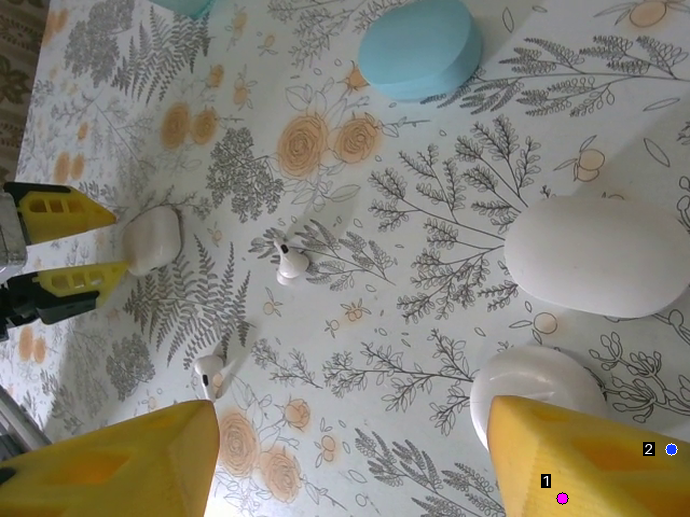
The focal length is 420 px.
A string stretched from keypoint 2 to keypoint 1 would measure 1.9cm.
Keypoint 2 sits 6.5cm from the camera.
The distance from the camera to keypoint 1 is 6.4cm.
